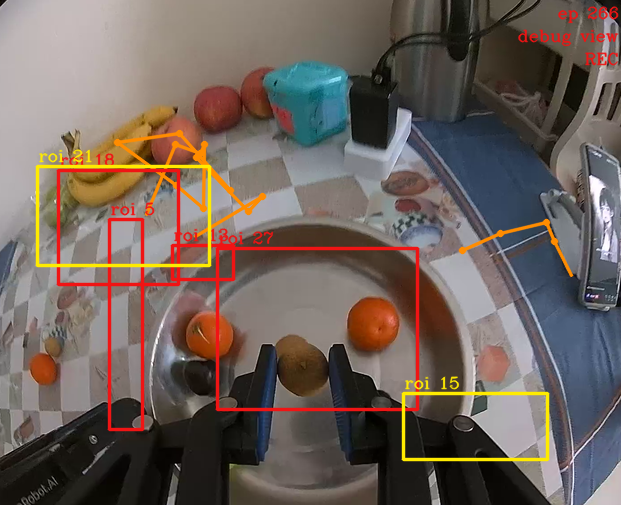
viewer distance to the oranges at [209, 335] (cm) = 17.9
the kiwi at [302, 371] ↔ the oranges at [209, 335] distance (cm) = 9.3
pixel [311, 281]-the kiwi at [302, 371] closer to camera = kiwi at [302, 371]
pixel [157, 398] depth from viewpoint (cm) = 15.8
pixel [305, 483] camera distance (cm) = 14.0
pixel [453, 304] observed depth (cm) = 16.5
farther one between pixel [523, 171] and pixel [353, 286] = pixel [523, 171]
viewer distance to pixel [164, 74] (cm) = 33.1
